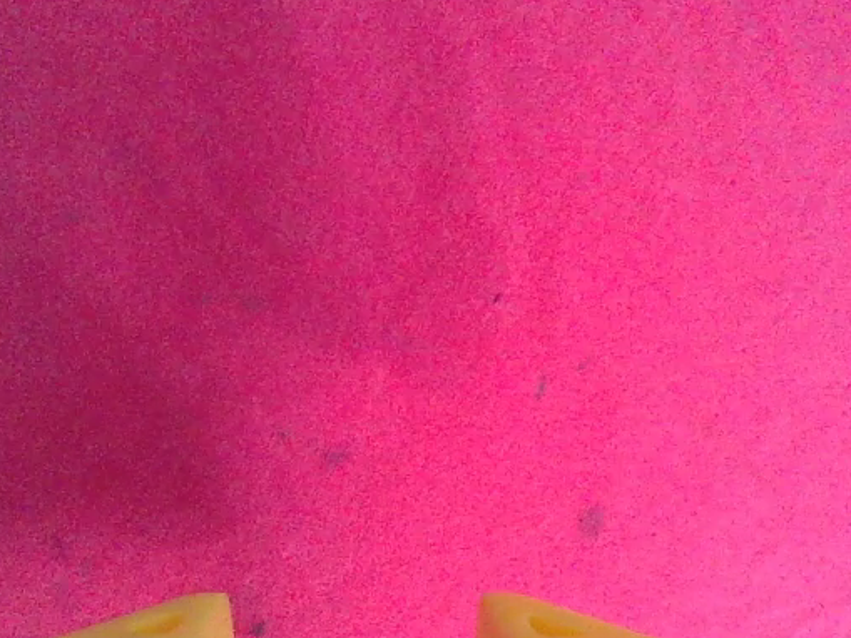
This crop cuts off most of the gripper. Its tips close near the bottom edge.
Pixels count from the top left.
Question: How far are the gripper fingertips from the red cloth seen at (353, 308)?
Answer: 52 mm

